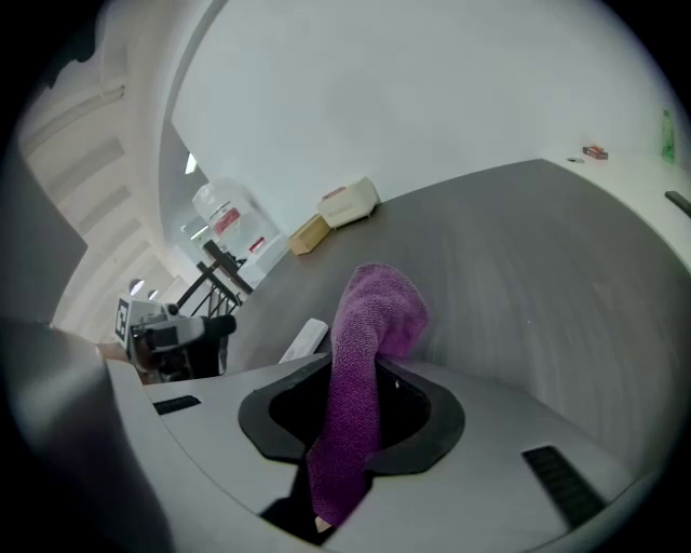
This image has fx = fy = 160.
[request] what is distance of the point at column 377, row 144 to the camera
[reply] 50.4 centimetres
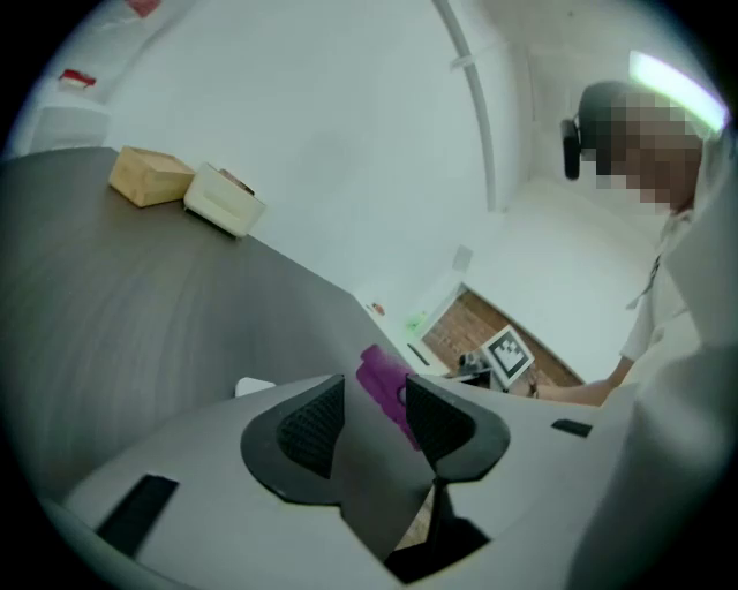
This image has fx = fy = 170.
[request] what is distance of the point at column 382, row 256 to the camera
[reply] 97.6 centimetres
